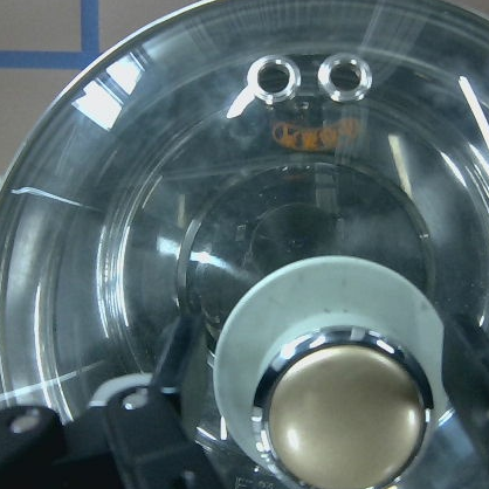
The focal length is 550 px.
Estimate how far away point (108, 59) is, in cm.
18.5
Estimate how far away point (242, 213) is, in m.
0.24
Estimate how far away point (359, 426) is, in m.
0.13
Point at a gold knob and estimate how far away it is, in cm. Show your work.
Pixel: (344, 404)
Edges: (275, 457), (414, 379)
Size in pixels = √((414 - 275)² + (457 - 379)²) = 159 px
Physical size ≈ 3.8 cm
Depth = focal length × physical size / size in pixels = 550 × 3.8 / 159 = 13.1 cm
